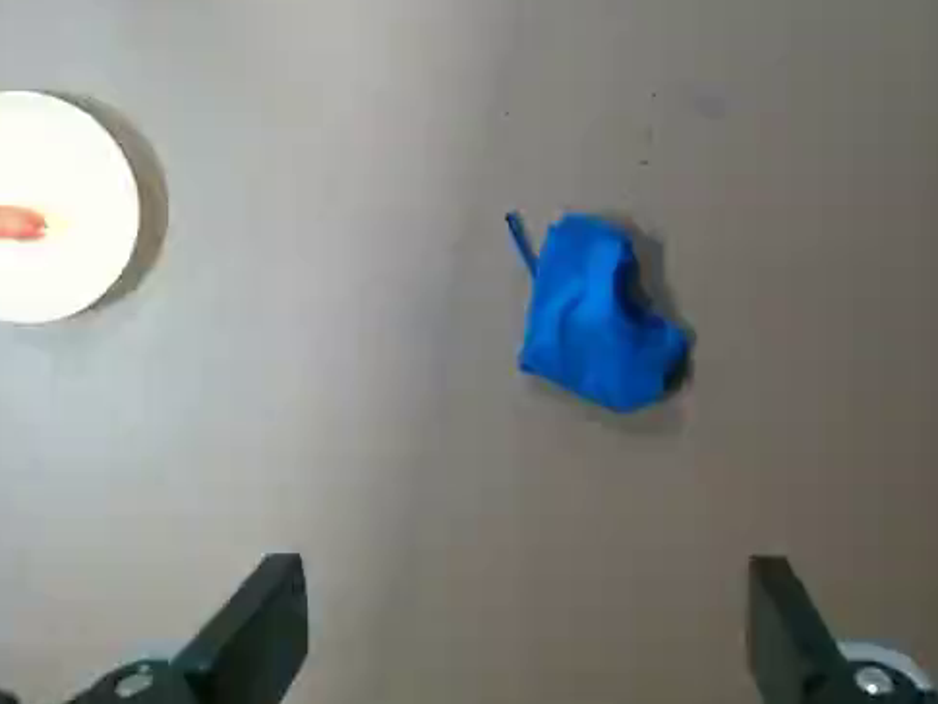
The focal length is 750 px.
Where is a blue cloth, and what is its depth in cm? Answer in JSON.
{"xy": [612, 351], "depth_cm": 58.8}
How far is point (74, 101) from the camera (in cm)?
61.0
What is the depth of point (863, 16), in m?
0.62
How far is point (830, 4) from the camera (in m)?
0.62
